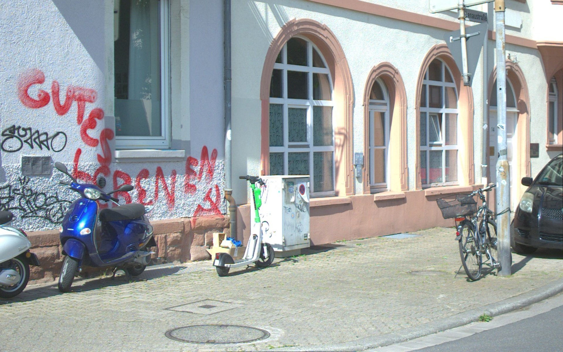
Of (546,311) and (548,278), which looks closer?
(546,311)

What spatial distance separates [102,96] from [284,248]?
3427mm

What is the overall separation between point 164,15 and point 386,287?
4.70m

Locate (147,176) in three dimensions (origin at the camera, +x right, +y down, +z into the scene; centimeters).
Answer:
(-164, 5, 1243)

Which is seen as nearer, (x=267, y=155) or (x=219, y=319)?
(x=219, y=319)

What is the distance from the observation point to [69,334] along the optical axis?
8.45 metres

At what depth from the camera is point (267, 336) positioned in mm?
8461

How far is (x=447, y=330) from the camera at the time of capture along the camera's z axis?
8.90 metres

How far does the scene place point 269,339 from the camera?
27.1ft

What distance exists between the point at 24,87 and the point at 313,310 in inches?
154

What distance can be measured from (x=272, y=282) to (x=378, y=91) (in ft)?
20.6

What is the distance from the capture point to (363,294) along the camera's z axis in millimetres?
10736

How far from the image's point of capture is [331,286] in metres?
11.3

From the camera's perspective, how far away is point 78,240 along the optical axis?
1063cm

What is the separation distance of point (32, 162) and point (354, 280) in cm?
391

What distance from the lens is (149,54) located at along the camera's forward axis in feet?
44.0

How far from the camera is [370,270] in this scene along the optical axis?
41.7 ft

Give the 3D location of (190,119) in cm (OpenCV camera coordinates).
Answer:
(-115, -69, 1304)

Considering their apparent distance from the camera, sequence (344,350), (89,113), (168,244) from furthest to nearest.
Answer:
1. (168,244)
2. (89,113)
3. (344,350)

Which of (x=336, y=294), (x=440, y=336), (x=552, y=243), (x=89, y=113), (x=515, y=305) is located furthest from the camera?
(x=552, y=243)

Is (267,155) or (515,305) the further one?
(267,155)

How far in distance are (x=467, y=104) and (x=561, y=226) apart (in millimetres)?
6816

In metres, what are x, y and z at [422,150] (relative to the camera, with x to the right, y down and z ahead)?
(2.61, -0.41, 18.29)
